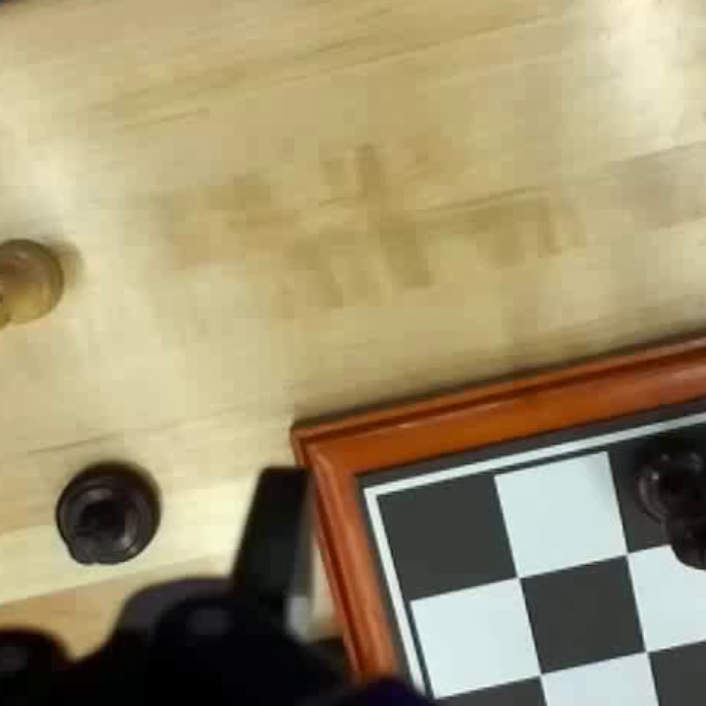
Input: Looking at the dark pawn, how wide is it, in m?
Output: 0.037
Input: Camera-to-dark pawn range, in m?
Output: 0.402
